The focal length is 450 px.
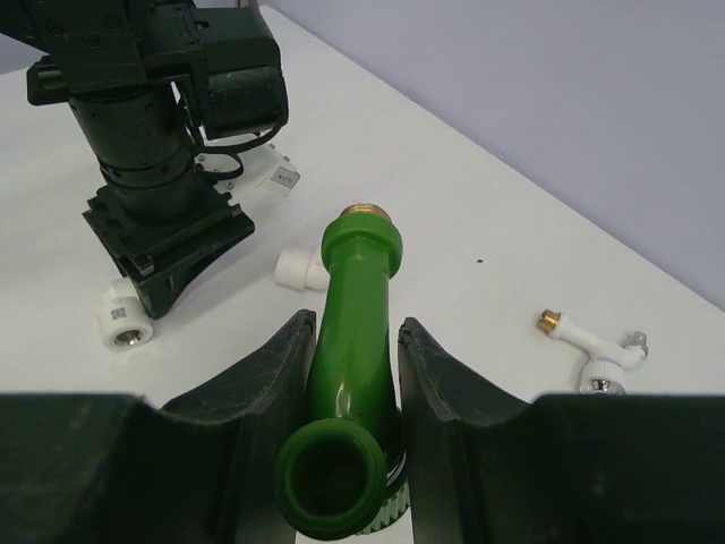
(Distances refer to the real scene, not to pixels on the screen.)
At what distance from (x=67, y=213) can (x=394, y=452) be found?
1.525ft

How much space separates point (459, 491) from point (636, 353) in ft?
1.497

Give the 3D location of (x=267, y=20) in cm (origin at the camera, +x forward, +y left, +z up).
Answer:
(72.7, 15.9, 41.4)

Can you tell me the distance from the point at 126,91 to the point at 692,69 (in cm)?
49.1

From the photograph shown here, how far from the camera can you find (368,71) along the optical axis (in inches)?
27.02

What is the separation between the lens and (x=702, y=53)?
16.19 inches

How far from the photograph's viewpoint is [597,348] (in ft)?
1.419

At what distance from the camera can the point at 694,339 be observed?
1.586 ft

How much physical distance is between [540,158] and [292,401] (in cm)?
56.3

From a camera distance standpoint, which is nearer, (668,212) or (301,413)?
(301,413)

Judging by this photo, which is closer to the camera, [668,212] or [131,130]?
[131,130]

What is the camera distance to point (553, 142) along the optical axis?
555 millimetres

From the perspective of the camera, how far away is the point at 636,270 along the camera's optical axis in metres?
0.530

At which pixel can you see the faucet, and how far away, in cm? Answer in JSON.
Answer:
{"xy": [358, 306], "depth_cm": 12.0}

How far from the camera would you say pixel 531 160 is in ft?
1.926

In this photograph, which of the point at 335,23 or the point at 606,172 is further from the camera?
the point at 335,23

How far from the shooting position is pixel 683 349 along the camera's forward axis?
0.472 meters

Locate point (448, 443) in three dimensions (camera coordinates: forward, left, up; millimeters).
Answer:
(63, -12, -25)
